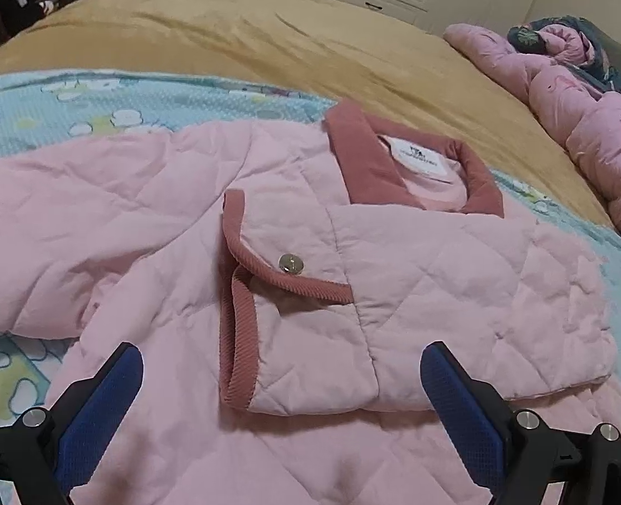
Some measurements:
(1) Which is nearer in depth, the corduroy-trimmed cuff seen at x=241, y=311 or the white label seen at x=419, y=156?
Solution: That would be the corduroy-trimmed cuff.
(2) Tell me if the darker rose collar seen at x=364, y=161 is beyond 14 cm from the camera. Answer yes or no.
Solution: yes
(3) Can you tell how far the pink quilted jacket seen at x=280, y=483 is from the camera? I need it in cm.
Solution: Its depth is about 14.2 cm.
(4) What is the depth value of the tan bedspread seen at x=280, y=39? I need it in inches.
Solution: 23.3 in or so.
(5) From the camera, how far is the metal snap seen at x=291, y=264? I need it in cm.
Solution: That's 19.7 cm.
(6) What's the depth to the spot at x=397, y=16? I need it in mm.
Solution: Around 1984 mm.
